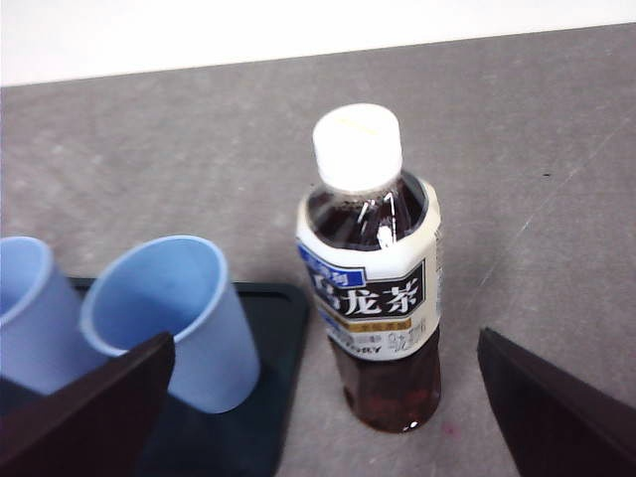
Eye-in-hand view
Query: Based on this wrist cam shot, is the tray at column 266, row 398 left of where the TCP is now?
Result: Yes.
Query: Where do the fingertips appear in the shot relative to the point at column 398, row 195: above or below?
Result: Below.
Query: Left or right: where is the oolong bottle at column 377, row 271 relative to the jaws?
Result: right
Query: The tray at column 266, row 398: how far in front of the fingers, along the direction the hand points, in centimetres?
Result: 14.0
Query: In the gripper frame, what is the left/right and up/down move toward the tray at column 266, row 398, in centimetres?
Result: 4.1 left / 14.0 down
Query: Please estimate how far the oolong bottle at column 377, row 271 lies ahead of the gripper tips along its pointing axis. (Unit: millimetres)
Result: 45
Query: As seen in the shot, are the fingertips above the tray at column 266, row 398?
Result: Yes.
